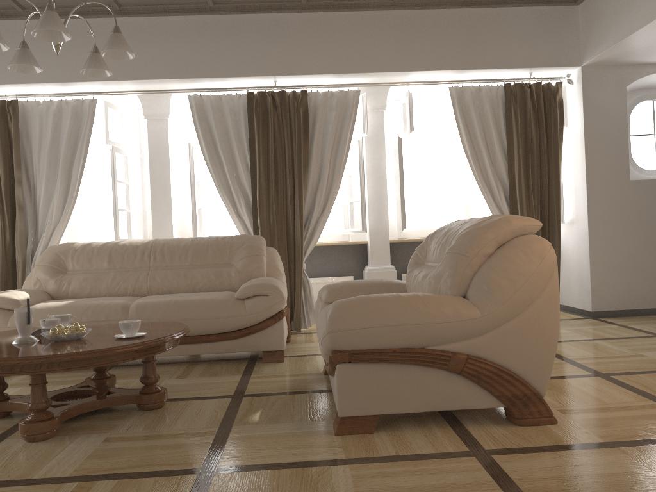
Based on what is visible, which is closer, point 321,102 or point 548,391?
point 548,391

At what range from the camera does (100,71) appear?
10.6ft

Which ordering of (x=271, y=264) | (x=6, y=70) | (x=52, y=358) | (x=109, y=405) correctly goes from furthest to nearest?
(x=6, y=70)
(x=271, y=264)
(x=109, y=405)
(x=52, y=358)

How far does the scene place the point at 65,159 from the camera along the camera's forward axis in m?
5.11

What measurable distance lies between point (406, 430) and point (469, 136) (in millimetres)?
3566

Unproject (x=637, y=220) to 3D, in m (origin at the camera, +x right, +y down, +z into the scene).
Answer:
(2.83, -0.24, 5.21)

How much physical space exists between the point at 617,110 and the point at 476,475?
4.41 m

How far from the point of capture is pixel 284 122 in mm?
5168

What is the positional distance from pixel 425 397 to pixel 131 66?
403 cm

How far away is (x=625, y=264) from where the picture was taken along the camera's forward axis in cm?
521

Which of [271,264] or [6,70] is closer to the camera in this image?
[271,264]

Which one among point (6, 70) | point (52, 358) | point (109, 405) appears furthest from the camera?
point (6, 70)

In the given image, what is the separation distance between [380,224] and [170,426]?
3.45 meters

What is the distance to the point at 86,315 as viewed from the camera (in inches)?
149

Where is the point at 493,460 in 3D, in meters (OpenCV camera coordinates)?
(0.59, 0.77, 2.02)

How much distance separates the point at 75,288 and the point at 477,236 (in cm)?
313

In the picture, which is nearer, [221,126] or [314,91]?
[221,126]

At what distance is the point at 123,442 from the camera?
2400mm

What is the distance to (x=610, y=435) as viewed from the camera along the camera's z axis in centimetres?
222

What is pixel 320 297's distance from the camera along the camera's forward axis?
341 cm

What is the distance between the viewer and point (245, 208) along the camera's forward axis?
5.20 m

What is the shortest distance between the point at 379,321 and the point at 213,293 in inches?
76.8

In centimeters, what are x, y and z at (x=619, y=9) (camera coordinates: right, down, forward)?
(233, -189, 454)
